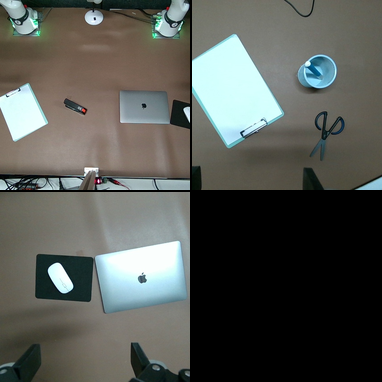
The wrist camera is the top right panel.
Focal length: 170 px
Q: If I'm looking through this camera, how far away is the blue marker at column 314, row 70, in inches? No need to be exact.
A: roughly 20 inches
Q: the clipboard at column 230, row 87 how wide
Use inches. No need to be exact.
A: roughly 9 inches
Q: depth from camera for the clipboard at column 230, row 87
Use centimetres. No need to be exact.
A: roughly 57 centimetres
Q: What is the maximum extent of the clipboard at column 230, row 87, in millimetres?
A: roughly 311 millimetres
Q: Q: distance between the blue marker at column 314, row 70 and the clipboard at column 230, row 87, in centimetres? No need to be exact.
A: roughly 27 centimetres
